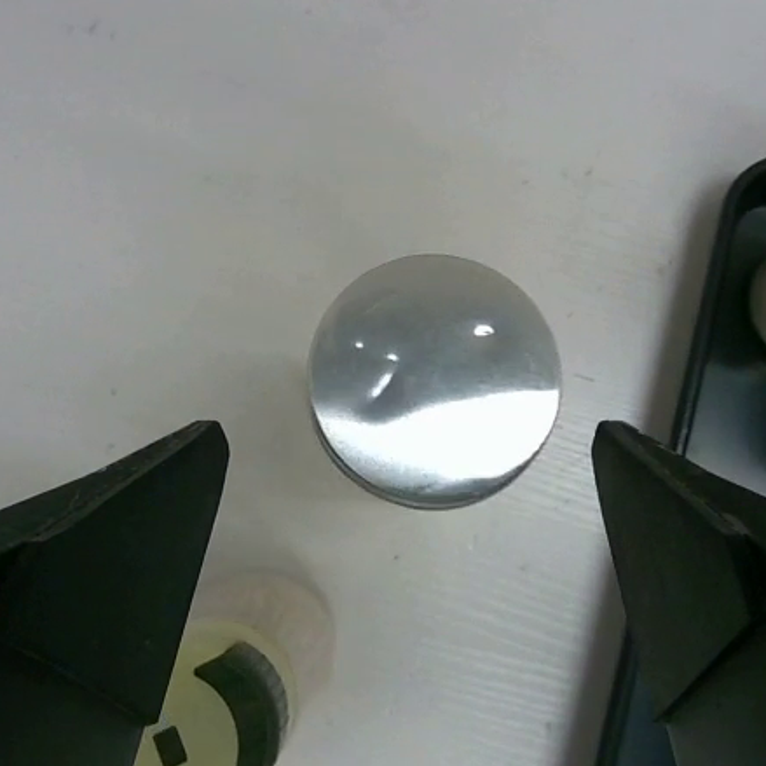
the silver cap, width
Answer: 5.6cm
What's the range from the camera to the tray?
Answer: About 31.1cm.
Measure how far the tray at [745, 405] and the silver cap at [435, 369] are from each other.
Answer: My estimate is 21.5cm.
